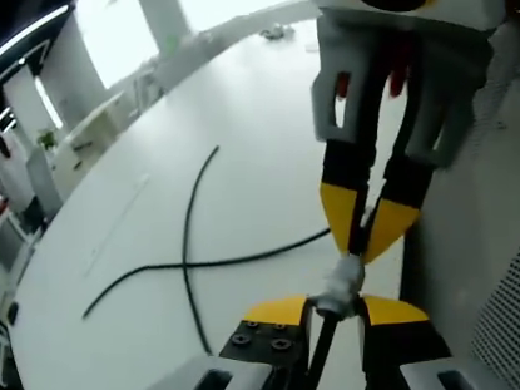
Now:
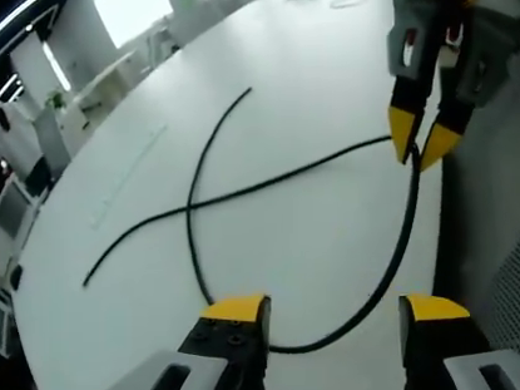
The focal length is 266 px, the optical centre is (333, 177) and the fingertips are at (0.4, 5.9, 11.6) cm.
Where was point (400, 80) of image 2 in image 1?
[332, 147]
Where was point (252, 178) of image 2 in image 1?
[241, 249]
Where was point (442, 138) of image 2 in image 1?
[395, 216]
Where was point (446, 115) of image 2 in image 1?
[395, 186]
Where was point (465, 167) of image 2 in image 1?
[429, 242]
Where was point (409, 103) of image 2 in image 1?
[347, 177]
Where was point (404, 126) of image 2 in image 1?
[343, 209]
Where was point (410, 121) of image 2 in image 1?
[351, 201]
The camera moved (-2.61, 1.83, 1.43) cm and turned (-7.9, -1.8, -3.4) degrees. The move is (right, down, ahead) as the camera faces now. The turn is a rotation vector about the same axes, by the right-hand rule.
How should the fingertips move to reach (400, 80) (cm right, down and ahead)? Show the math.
Same point in image 1: (332, 147)
Lens distortion: too large to triangulate
Estimated depth ≈ 16.7 cm
Right of the camera ≈ 4.5 cm
Down from the camera ≈ -6.5 cm
Offset = (right, down, depth) − fingertips = (4.5, -6.5, 16.7) − (0.4, 5.9, 11.6) = (4.1, -12.4, 5.1) cm
If I closed now, would that point be between the fingertips? no
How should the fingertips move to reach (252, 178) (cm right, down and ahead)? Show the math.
Same point in image 1: (241, 249)
Lens distortion: too large to triangulate
Estimated depth ≈ 34.4 cm
Right of the camera ≈ -10.9 cm
Down from the camera ≈ 0.1 cm
Offset = (right, down, depth) − fingertips = (-10.9, 0.1, 34.4) − (0.4, 5.9, 11.6) = (-11.3, -5.8, 22.8) cm
If I closed now, would that point be between the fingertips? no
